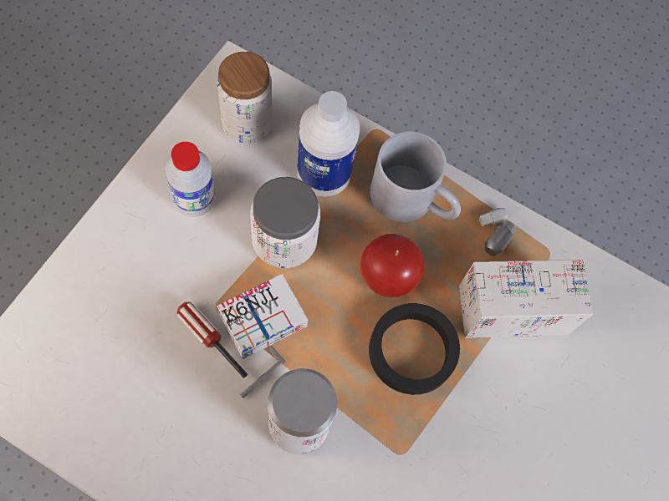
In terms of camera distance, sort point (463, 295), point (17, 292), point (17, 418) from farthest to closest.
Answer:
point (17, 292) → point (463, 295) → point (17, 418)

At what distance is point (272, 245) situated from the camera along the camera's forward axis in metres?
0.885

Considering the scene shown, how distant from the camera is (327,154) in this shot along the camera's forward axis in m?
0.890

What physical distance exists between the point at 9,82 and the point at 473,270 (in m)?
1.589

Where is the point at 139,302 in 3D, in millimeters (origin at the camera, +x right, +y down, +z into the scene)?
(-222, 59, 921)

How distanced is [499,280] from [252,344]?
0.909 ft

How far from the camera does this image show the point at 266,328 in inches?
35.02

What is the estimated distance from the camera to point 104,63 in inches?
82.49

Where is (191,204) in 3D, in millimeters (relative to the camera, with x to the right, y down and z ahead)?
(-164, -53, 934)

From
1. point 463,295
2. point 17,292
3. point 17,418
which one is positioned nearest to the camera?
point 17,418

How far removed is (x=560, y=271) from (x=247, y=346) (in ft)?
1.149

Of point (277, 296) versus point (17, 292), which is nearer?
point (277, 296)

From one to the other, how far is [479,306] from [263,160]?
326 mm

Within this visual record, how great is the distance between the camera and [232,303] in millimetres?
897

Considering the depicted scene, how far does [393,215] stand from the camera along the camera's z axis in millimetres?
969

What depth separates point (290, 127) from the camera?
3.347 feet

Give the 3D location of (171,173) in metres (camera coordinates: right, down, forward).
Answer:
(-0.180, -0.085, 0.891)

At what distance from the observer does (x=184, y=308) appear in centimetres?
90.0

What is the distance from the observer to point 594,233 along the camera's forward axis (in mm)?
2011

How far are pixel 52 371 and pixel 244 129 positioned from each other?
1.155ft

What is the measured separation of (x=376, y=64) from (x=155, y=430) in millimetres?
1489

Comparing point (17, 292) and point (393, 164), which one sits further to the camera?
point (17, 292)
